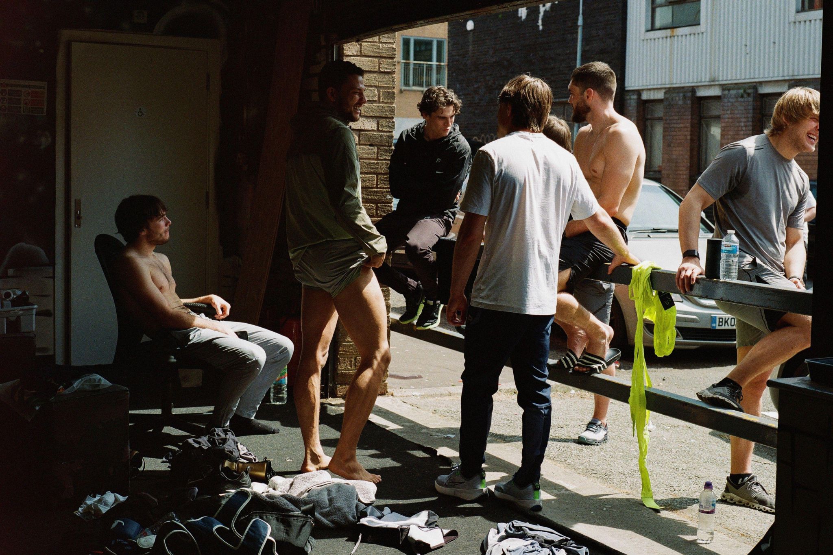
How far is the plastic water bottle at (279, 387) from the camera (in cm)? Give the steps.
Endpoints: (284, 366), (283, 404)
True size ≈ 28.2 cm
Apparent size = √((284 - 283)² + (404 - 366)²) = 38 px
Focal length ≈ 890 px
Depth = focal length × true size / apparent size = 890 × 28.2 / 38 = 660.5 cm
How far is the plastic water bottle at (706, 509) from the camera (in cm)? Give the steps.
Endpoints: (709, 481), (704, 543)
True size ≈ 29.9 cm
Apparent size = √((709 - 704)² + (543 - 481)²) = 62 px
Depth = focal length × true size / apparent size = 890 × 29.9 / 62 = 429.2 cm
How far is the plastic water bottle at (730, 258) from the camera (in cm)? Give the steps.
Endpoints: (730, 229), (728, 280)
True size ≈ 24.3 cm
Apparent size = √((730 - 728)² + (280 - 229)²) = 51 px
Depth = focal length × true size / apparent size = 890 × 24.3 / 51 = 424.1 cm
